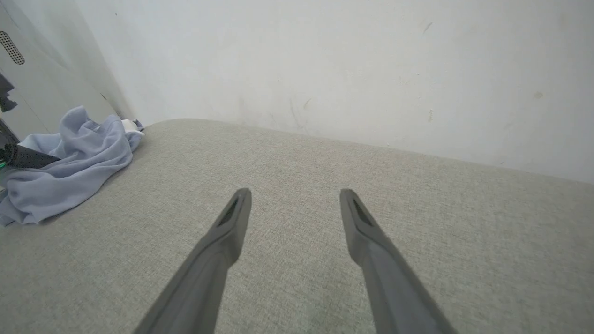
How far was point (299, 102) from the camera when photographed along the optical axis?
18.85 inches

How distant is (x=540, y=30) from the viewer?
24.9 centimetres

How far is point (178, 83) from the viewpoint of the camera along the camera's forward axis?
640 millimetres

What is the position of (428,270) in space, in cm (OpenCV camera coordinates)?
(8.2, 6.5, 14.3)

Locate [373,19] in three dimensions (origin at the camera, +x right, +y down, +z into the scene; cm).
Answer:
(11.0, -21.3, 32.9)

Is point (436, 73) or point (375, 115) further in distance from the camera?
point (375, 115)

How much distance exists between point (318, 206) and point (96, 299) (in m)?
0.170

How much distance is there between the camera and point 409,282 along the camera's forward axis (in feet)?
0.206

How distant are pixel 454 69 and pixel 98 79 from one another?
3.720 ft

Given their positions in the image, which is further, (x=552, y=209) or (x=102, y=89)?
(x=102, y=89)

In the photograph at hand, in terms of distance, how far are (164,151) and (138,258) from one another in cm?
19.5

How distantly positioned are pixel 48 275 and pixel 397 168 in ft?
1.052

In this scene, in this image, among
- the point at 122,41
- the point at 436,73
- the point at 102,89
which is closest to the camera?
the point at 436,73

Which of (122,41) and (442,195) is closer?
(442,195)

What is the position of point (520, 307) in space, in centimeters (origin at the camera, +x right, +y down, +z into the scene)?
(12.3, 7.7, 12.1)

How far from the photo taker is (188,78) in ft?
1.992

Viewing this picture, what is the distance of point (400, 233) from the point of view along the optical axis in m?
0.169

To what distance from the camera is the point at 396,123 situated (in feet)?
1.323

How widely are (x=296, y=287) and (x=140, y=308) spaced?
0.098 metres

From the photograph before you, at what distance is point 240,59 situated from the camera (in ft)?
1.602

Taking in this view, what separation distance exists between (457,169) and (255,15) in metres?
0.407

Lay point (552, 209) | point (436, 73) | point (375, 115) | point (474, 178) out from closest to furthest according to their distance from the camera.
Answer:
point (552, 209) < point (474, 178) < point (436, 73) < point (375, 115)

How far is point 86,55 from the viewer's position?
2.605 ft
